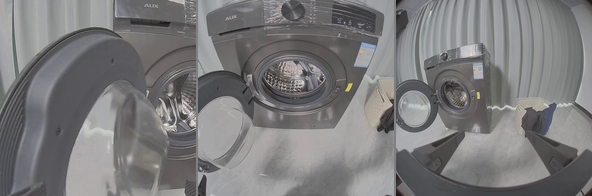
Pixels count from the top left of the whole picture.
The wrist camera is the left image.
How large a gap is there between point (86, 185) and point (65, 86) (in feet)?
0.419

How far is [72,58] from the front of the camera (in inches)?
5.85

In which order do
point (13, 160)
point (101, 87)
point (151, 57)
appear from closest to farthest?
point (13, 160) → point (101, 87) → point (151, 57)

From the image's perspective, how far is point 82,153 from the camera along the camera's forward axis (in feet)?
0.564

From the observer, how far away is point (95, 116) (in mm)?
189

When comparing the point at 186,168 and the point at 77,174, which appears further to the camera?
the point at 186,168

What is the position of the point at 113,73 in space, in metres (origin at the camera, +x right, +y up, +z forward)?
(0.022, 0.037, 0.222)

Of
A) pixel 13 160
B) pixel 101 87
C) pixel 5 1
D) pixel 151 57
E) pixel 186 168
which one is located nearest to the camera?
pixel 13 160

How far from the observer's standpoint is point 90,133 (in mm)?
179

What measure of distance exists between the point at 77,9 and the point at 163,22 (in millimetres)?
697

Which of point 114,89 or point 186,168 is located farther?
point 186,168

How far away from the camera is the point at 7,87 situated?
3.581ft

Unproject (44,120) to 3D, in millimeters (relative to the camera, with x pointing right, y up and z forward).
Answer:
(-49, -20, 129)

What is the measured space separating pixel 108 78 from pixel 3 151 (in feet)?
0.527

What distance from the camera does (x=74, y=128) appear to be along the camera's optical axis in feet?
0.539

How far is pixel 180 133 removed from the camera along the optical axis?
0.583 m

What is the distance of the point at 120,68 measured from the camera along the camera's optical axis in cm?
24.3

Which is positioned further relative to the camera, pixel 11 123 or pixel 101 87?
pixel 101 87

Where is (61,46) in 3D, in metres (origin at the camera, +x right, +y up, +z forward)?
(-0.040, 0.056, 0.154)

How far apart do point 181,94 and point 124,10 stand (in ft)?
1.845

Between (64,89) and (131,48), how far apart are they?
17.9 centimetres

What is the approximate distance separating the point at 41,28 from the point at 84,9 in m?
0.322

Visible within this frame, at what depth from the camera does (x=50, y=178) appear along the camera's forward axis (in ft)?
0.455
